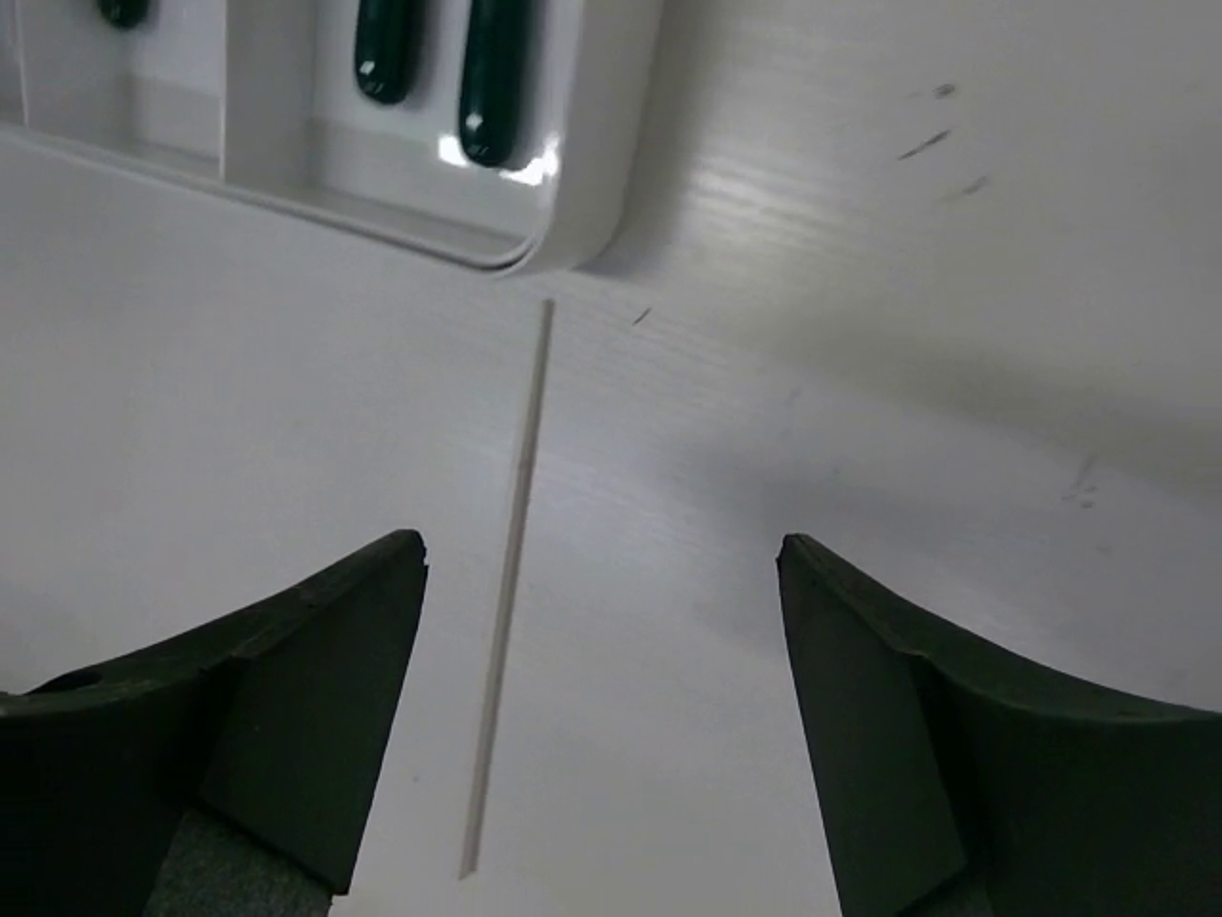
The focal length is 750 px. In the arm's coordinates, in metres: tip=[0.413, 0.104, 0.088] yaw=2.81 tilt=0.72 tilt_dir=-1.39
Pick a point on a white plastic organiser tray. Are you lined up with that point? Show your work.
White plastic organiser tray: pixel (226, 96)
Where the gripper would land if lowered vertically: (703, 465)
Error right in the picture ≈ -0.119 m
Error up in the picture ≈ 0.097 m
Picture right, in the arm's axes = (cos(yaw), sin(yaw)) = (cos(2.81), sin(2.81)) = (-0.946, 0.326)
Picture up, in the arm's axes = (-sin(yaw), cos(yaw)) = (-0.326, -0.946)
Move = error right × picture right + error up × picture up = -0.119 × (-0.946, 0.326) + 0.097 × (-0.326, -0.946) = (0.081, -0.131) m
New position = tip + move = (0.413, 0.104) + (0.081, -0.131) = (0.494, -0.027) m
Length of the move = √(0.081² + (-0.131)²) = 0.154 m
Lined up (within 0.02 m)? 0.154 ≥ 0.02, so no
